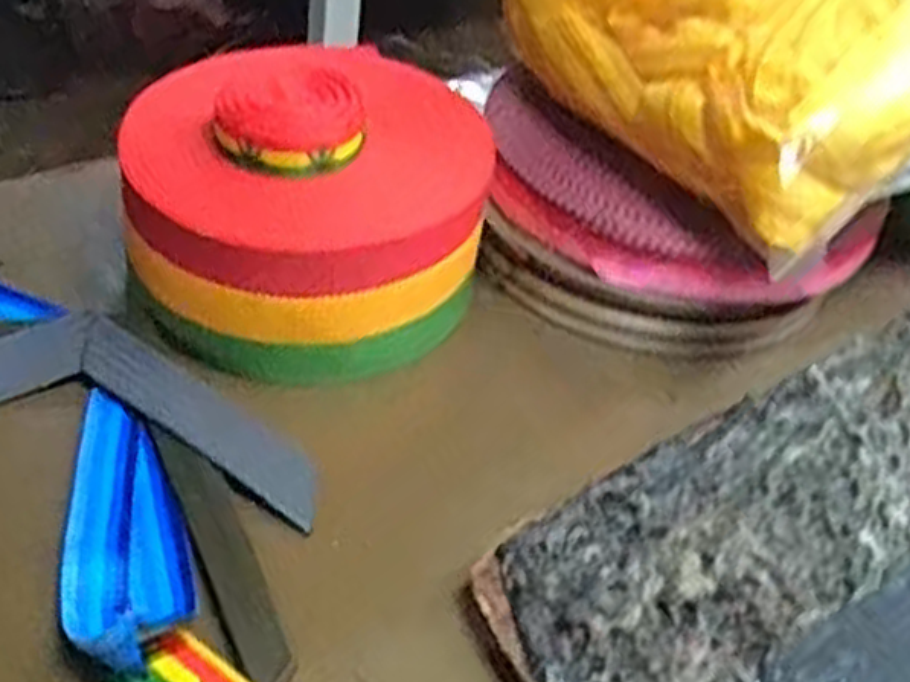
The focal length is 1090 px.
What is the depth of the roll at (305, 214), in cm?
51.1
